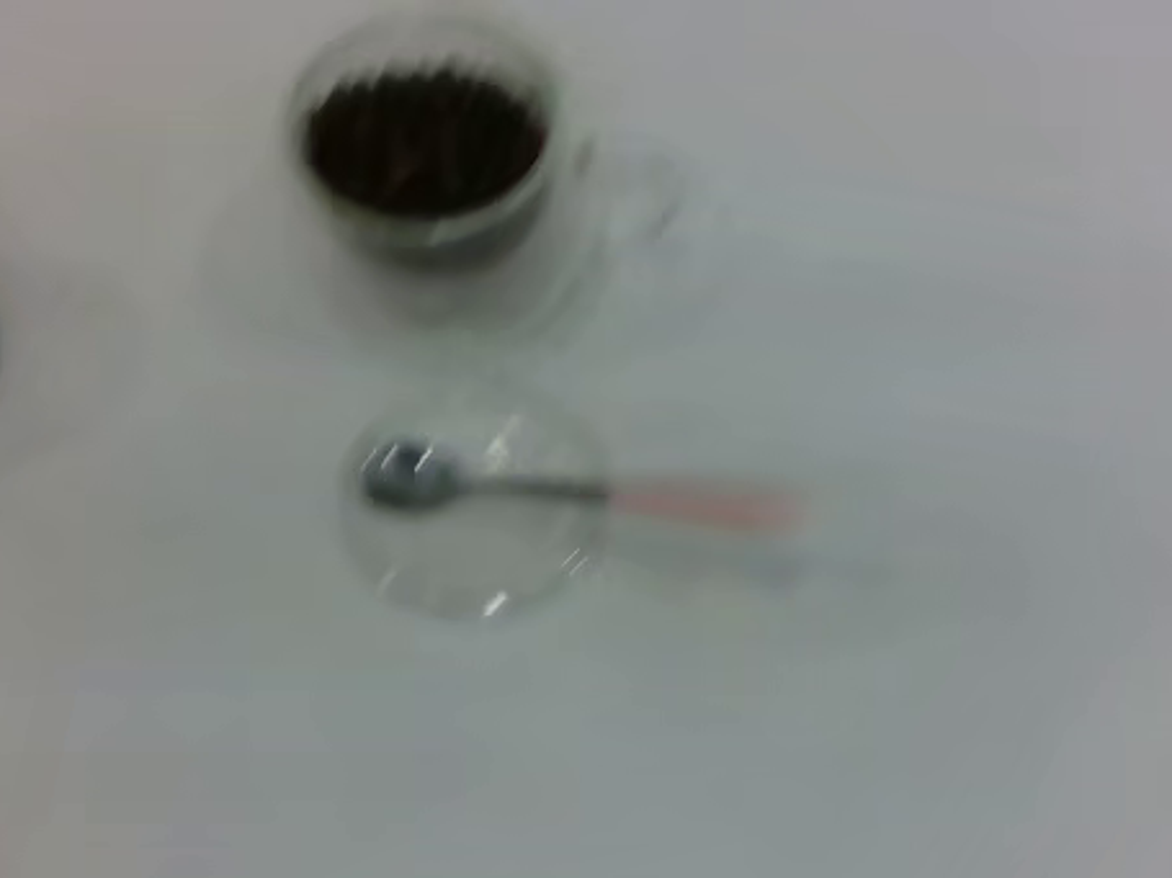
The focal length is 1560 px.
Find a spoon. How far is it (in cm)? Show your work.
Position in the image: (410, 475)
Edges: (361, 472), (786, 497)
Size in pixels = sqrt((786 - 361)**2 + (497 - 472)**2) = 426 px
Physical size ~ 13.9 cm
Depth = focal length * physical size / size in pixels = 1560 * 13.9 / 426 = 50.9 cm
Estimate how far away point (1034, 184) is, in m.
0.552
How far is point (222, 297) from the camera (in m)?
0.544
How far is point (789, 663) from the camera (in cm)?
48.5
